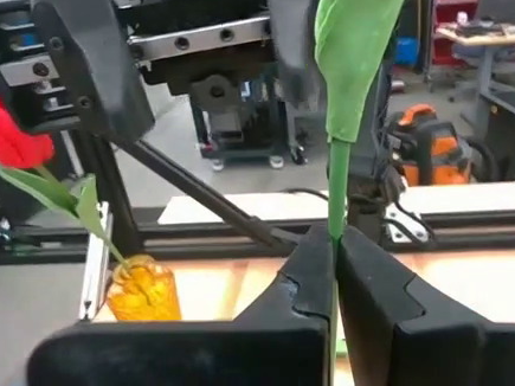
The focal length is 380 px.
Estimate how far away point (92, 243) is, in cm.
51.7
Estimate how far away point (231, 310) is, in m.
0.480
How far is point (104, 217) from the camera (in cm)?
52.6
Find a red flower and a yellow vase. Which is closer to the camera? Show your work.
Red flower: pixel (18, 149), depth ≈ 23.0 cm
Yellow vase: pixel (141, 296), depth ≈ 40.8 cm
Compare the depths: 23.0 < 40.8
Closer: red flower
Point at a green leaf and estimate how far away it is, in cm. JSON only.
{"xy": [52, 195], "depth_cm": 27.8}
